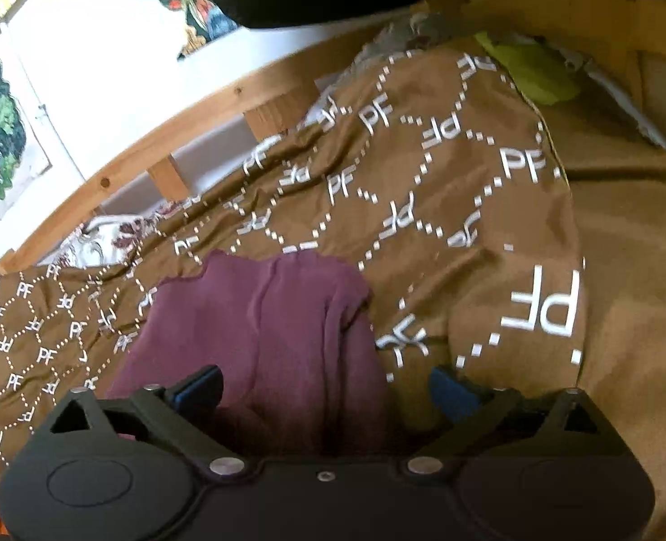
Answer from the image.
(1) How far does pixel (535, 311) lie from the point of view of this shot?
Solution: 11.7 cm.
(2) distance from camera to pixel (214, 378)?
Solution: 11.6 cm.
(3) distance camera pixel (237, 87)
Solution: 44.0 cm.
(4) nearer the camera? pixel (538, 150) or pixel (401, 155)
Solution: Pixel (538, 150).
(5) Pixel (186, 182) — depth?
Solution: 52.5 cm.
